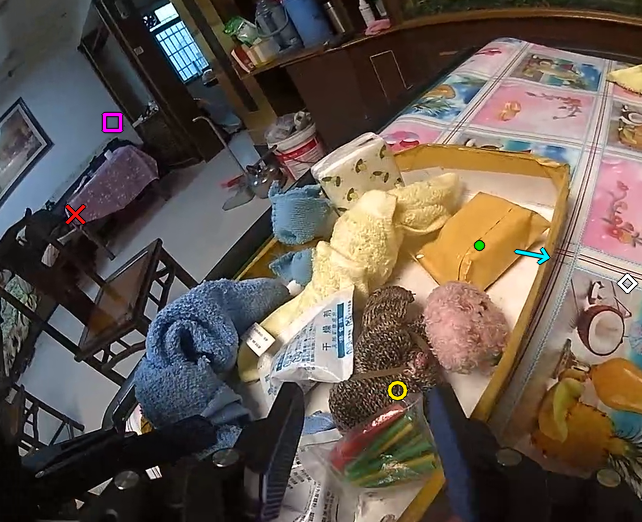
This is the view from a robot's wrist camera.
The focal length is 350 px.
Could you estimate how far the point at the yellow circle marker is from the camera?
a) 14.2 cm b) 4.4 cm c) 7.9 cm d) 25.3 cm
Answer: a
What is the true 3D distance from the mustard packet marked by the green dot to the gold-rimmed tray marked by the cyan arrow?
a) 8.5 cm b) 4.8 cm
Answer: b
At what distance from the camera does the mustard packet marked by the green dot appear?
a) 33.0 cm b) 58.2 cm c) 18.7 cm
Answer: c
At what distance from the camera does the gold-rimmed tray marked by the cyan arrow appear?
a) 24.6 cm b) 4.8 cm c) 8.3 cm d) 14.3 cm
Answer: d
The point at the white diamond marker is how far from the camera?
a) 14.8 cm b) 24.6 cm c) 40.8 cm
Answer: a
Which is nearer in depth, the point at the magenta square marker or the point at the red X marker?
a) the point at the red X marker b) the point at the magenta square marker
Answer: a
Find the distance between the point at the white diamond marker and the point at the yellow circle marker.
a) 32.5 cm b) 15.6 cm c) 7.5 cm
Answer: b
